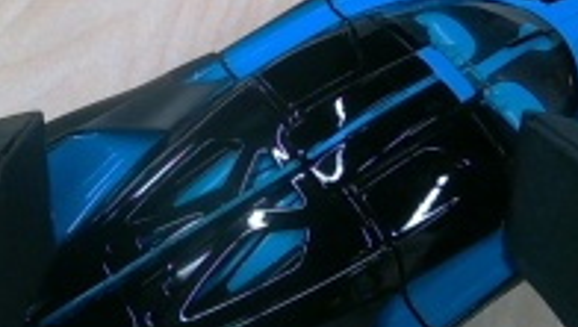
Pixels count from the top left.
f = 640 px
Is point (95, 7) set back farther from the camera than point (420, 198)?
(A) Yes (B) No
(A)

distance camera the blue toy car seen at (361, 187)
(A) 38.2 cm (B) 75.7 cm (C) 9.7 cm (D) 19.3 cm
(C)

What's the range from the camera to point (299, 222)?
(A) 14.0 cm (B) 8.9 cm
(B)

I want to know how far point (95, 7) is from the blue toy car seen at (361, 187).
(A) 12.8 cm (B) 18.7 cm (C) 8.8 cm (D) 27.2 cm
(C)

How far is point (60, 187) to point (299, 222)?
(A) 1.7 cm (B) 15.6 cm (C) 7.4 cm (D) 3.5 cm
(D)

